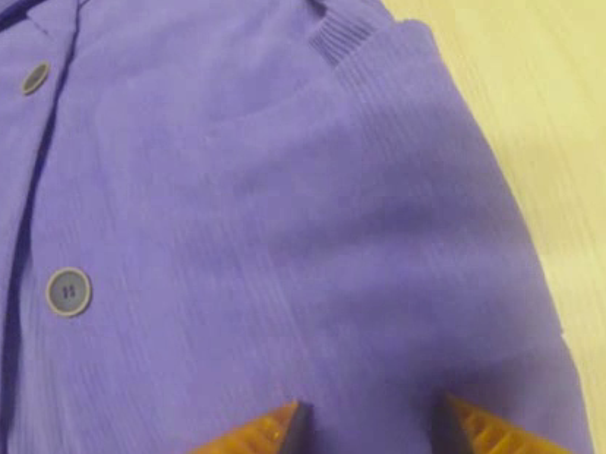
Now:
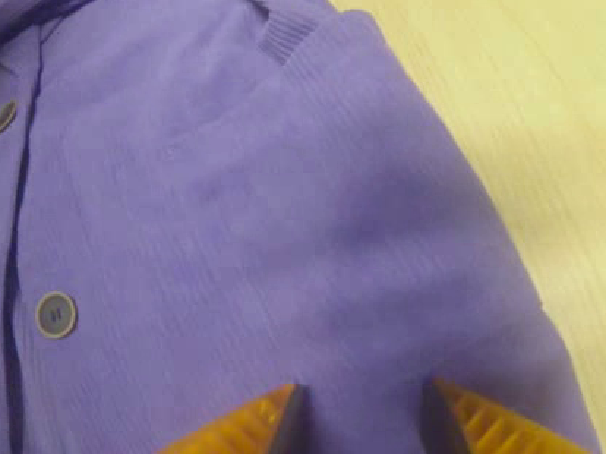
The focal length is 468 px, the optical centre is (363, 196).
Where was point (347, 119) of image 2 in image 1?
[396, 129]
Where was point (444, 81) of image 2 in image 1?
[489, 101]
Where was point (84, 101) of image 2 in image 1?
[119, 74]
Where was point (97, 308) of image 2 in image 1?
[114, 289]
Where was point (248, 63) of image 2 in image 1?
[298, 59]
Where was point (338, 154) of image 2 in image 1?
[383, 163]
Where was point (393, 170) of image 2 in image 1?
[435, 186]
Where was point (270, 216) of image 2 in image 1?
[306, 216]
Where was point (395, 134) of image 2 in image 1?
[442, 150]
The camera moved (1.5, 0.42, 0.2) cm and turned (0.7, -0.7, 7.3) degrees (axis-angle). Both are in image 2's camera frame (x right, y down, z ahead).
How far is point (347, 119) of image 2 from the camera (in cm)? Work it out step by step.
In image 1: (396, 129)
Lens distortion: too large to triangulate
Depth ≈ 15.2 cm
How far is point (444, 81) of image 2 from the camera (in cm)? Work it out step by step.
In image 1: (489, 101)
Lens distortion: too large to triangulate
Depth ≈ 17.5 cm
